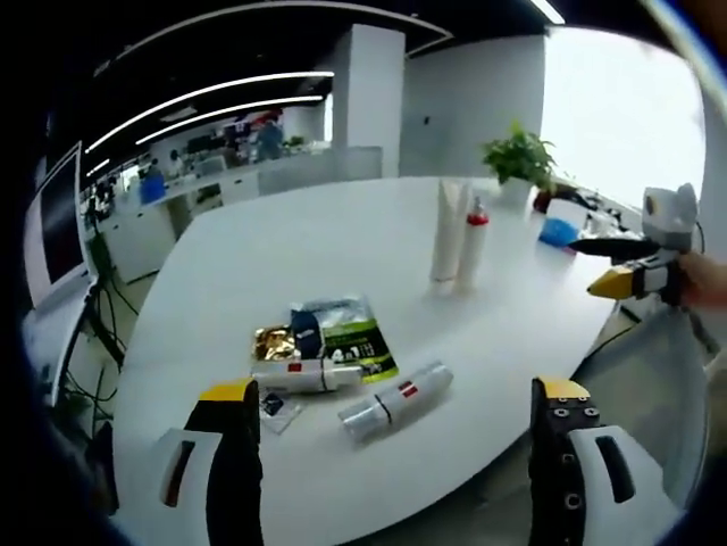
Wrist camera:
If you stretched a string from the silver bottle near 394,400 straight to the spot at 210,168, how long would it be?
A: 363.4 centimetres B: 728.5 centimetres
A: 363.4 centimetres
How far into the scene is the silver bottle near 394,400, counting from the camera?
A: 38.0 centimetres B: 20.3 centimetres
B: 20.3 centimetres
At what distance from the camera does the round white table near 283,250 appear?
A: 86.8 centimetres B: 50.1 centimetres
B: 50.1 centimetres
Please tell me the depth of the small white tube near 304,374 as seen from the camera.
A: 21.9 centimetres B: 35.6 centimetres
A: 21.9 centimetres
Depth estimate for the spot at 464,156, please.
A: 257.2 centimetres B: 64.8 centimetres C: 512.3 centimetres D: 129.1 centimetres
A: 257.2 centimetres
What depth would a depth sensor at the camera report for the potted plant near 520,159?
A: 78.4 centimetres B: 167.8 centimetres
A: 78.4 centimetres
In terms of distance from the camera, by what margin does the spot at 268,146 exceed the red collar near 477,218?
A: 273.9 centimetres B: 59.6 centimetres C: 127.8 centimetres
A: 273.9 centimetres
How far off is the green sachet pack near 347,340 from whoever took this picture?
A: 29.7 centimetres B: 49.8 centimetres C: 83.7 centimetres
A: 29.7 centimetres
